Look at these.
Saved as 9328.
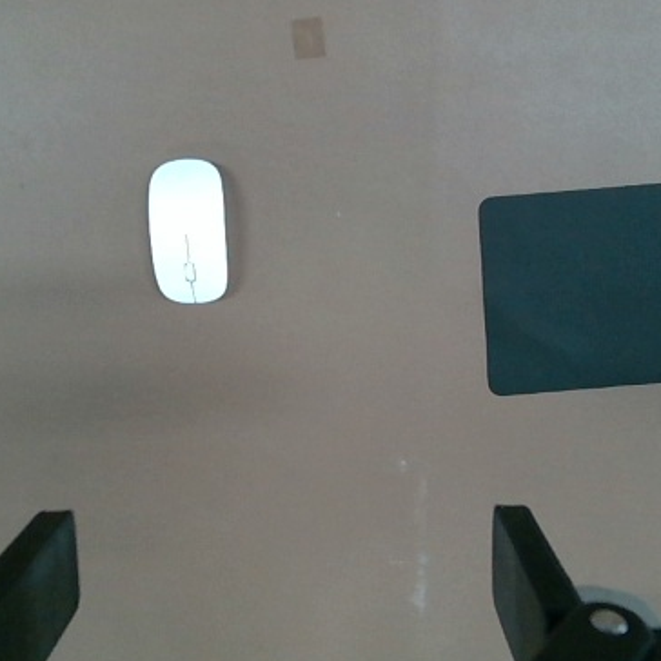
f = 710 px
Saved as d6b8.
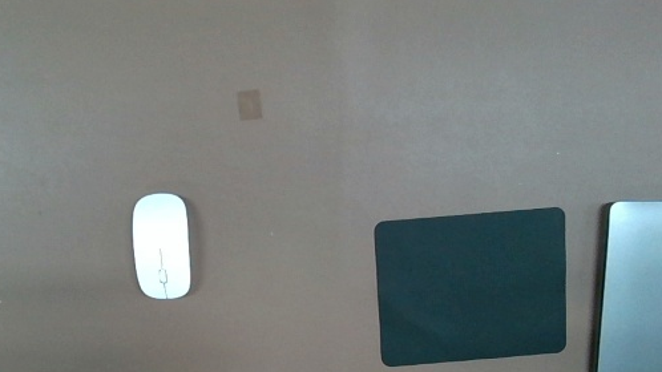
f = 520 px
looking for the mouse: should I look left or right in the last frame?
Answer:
Left.
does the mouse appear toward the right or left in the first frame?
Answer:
Left.
